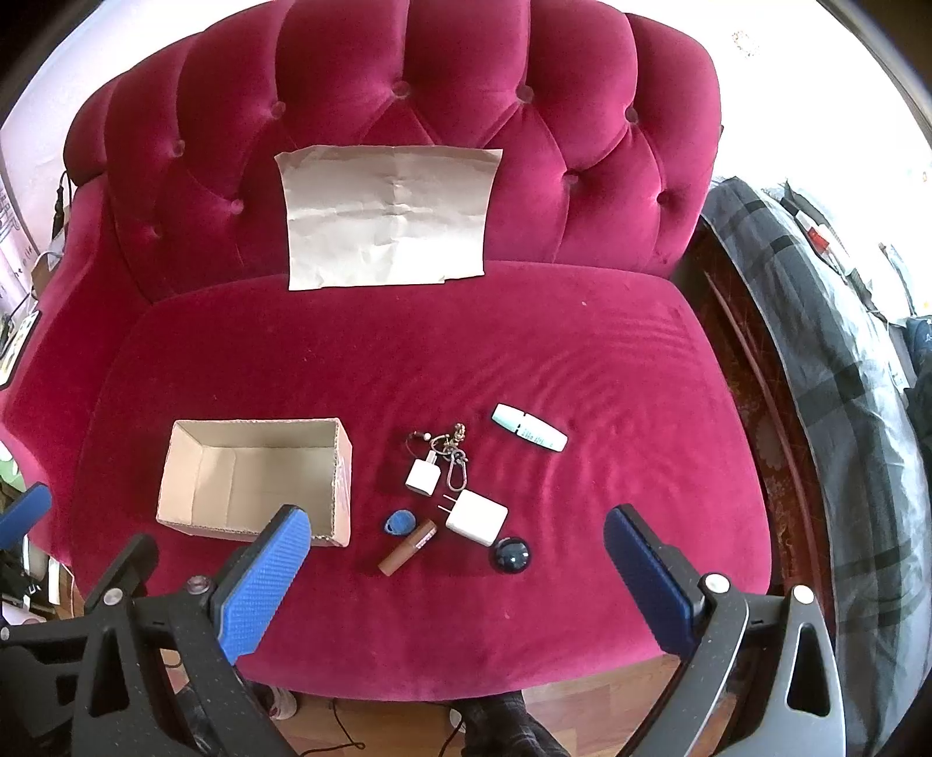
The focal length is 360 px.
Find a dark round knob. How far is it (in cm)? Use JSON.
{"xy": [510, 555], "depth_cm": 31.6}
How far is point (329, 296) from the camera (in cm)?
49.9
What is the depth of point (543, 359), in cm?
46.1
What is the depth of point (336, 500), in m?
0.302
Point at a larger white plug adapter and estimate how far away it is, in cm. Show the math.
Pixel: (476, 516)
Edge pixels: (452, 507), (500, 529)
Size in pixels = sqrt((500 - 452)**2 + (529 - 507)**2) = 53 px
Physical size ~ 5.2 cm
Distance from the camera = focal length * physical size / size in pixels = 360 * 5.2 / 53 = 35.3 cm
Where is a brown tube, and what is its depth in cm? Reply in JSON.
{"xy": [406, 548], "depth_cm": 33.6}
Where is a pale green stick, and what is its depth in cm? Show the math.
Pixel: (529, 427)
Edge pixels: (494, 410), (565, 446)
Size in pixels = sqrt((565 - 494)**2 + (446 - 410)**2) = 80 px
Physical size ~ 9.1 cm
Distance from the camera = focal length * physical size / size in pixels = 360 * 9.1 / 80 = 41.0 cm
